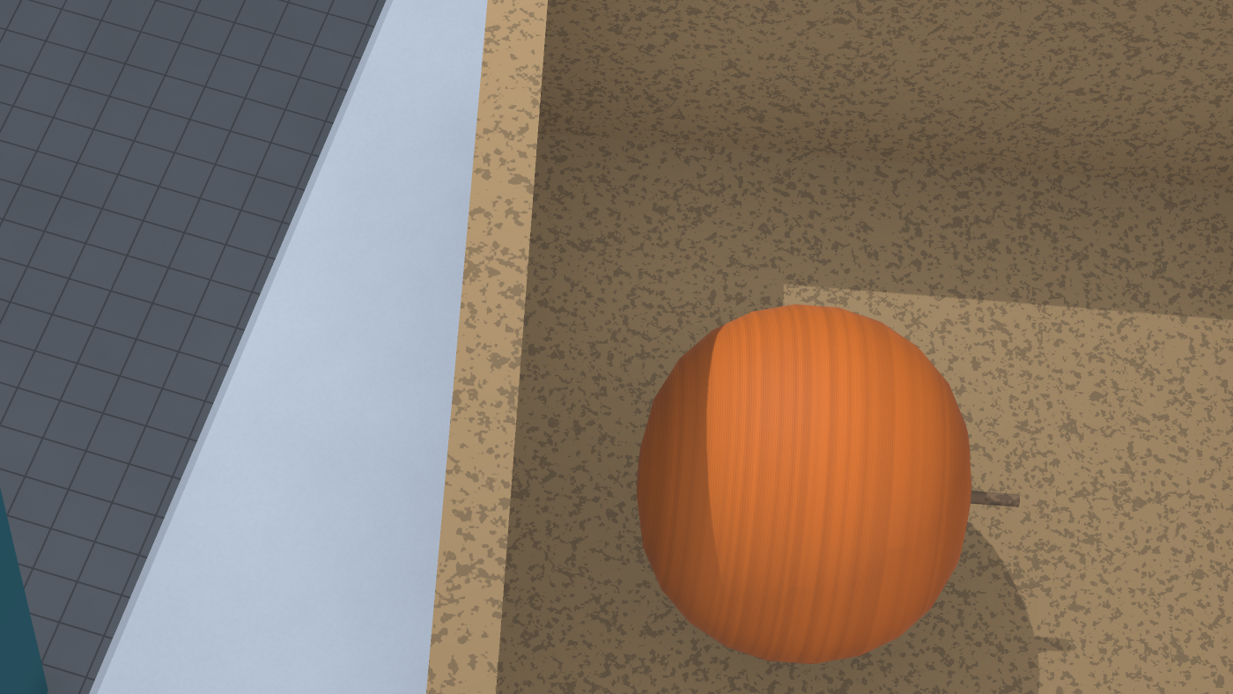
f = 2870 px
1. How far does pixel (375, 502) lie from the point of view of this shot?
about 58.9 cm
2. Depth ordering question: pixel (321, 78) in front of pixel (1178, 56) relative to the camera?
no
3. Guess how far pixel (1040, 189) is from the lens.
about 63.8 cm
4. Depth reading at pixel (996, 18)?
about 59.3 cm
5. Range to pixel (590, 401)?
about 60.2 cm
